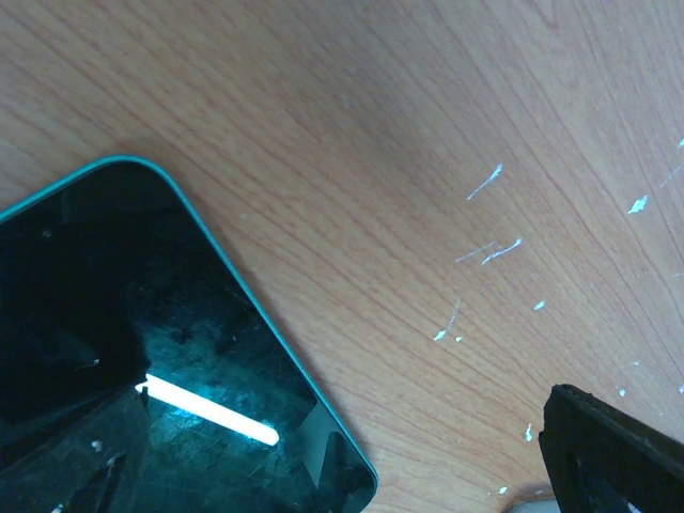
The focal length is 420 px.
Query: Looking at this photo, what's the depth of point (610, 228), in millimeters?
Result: 189 mm
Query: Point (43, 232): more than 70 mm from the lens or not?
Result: yes
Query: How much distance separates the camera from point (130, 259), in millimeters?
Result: 97 mm
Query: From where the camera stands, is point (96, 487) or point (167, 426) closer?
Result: point (96, 487)
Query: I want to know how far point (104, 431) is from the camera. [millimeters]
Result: 78 mm
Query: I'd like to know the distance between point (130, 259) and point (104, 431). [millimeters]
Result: 38 mm
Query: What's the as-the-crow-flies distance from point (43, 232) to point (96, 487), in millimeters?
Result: 53 mm
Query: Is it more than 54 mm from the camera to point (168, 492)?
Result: yes
